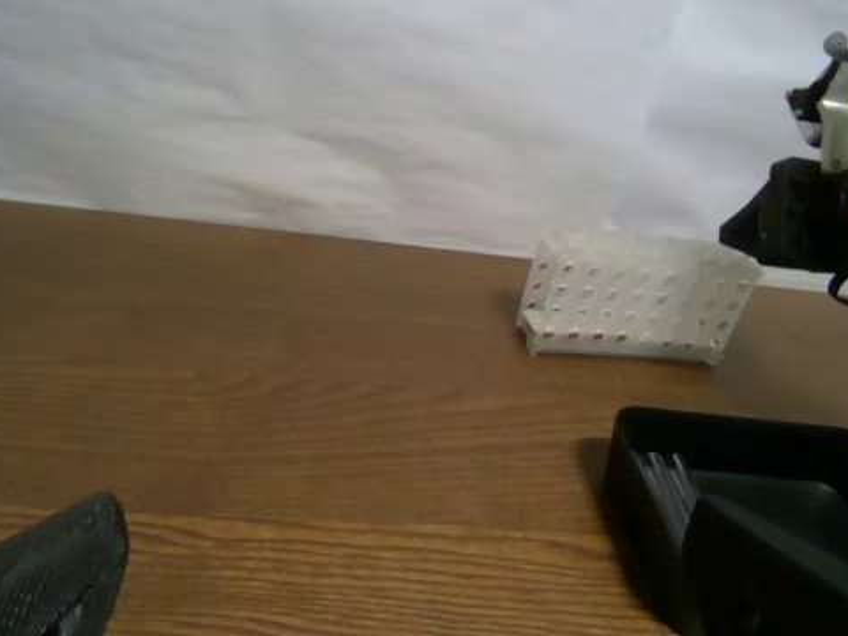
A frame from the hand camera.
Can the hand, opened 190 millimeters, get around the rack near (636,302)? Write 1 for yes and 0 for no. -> 1
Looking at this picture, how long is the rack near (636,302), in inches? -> 7.3 inches
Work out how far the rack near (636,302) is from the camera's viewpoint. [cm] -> 46.8 centimeters
